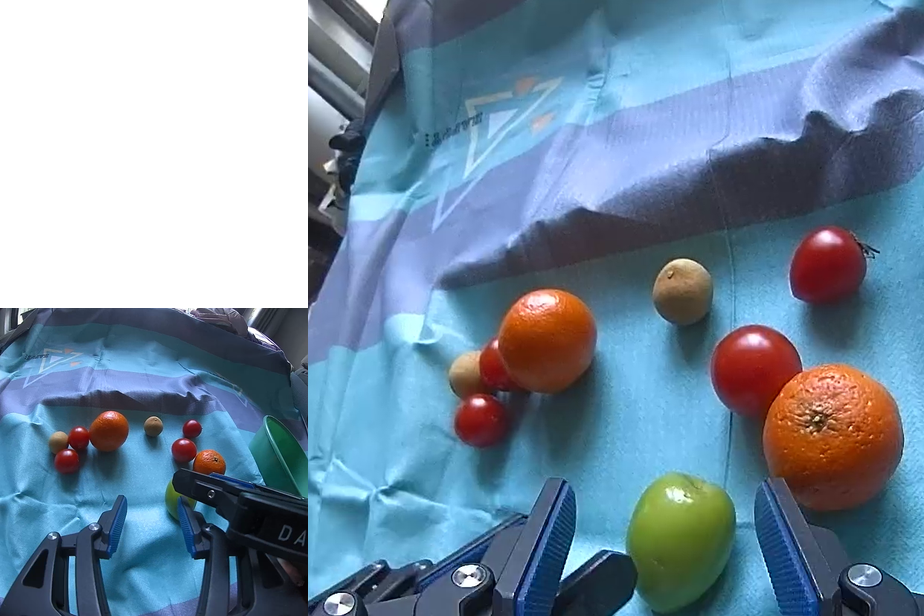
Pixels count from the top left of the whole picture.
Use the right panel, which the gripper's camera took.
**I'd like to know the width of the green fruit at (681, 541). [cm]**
around 3.3 cm

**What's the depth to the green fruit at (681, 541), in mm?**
around 128 mm

